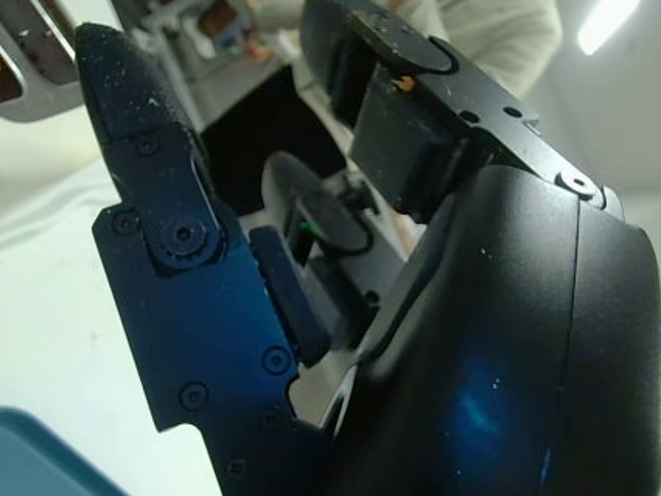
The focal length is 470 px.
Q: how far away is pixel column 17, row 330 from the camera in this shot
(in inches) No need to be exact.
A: 12 inches
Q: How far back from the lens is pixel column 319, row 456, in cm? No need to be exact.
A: 7 centimeters
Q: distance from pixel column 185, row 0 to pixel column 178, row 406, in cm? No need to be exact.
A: 323 centimeters
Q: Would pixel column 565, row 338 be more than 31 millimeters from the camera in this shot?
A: Yes
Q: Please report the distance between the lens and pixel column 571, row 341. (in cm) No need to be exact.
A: 6 centimeters
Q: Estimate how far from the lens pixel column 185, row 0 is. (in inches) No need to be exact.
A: 111 inches
